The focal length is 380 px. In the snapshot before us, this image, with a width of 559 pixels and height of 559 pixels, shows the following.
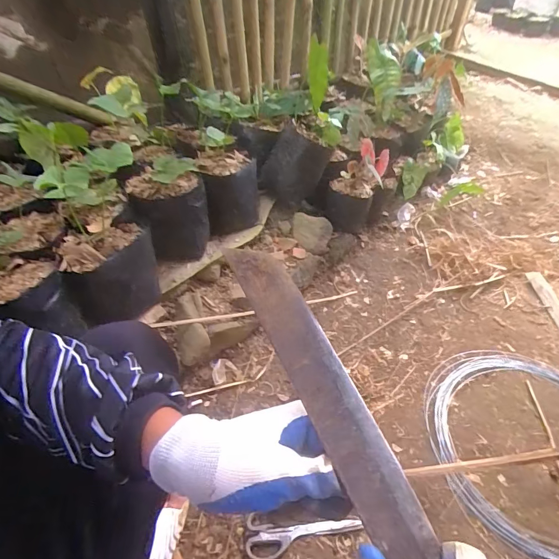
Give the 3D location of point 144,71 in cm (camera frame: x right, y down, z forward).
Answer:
(-43.7, -67.3, 121.6)

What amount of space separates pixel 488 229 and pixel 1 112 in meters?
1.289

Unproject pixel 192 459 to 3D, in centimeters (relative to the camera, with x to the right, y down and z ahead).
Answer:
(-5.6, 11.6, 24.2)

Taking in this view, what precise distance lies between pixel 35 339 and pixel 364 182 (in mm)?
906

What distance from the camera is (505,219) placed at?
3.834ft

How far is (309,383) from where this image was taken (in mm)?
251

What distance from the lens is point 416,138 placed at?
121.5 cm

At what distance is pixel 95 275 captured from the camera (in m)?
0.652

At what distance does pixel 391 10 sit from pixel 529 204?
3.186ft

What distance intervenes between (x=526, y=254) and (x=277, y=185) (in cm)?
70.5

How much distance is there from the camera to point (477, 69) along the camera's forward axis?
1.722 meters

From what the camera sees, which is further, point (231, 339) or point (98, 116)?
point (98, 116)

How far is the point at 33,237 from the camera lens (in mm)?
692

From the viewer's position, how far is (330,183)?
1035 millimetres

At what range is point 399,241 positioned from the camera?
112.1cm

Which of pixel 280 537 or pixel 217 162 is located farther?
pixel 217 162

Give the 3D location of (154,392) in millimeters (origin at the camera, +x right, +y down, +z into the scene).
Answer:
(-100, 91, 300)

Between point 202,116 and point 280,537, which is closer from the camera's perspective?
point 280,537

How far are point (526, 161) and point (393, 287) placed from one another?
0.786 meters

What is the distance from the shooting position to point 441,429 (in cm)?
71.1

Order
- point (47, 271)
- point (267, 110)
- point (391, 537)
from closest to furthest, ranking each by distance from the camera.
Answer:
point (391, 537)
point (47, 271)
point (267, 110)

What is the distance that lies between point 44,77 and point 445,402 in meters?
1.182

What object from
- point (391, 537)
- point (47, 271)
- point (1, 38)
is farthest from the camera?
point (1, 38)
